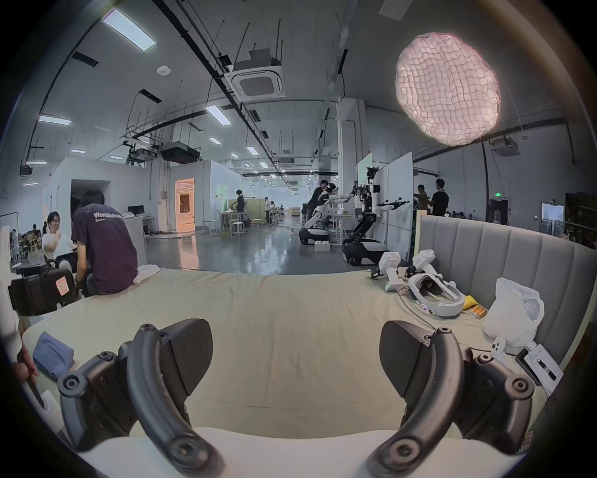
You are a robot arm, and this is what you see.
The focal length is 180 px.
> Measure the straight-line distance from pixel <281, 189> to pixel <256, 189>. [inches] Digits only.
43.0
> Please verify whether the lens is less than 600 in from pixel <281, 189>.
yes
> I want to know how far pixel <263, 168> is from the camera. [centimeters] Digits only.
730.6
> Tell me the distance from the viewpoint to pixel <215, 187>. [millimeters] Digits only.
6547
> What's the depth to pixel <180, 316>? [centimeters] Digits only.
51.7
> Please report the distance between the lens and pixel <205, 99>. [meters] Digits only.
3.632
